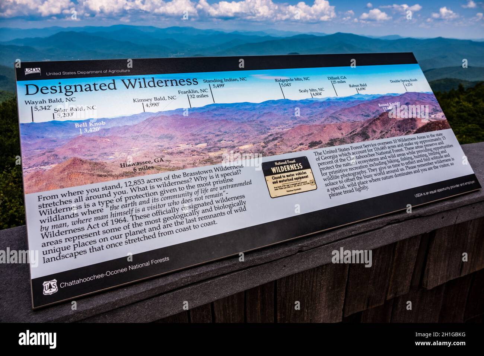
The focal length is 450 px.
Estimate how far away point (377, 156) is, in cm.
117.1
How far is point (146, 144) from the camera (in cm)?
97.8
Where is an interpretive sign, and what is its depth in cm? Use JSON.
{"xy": [219, 158], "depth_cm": 101.1}
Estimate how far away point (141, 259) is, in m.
0.874
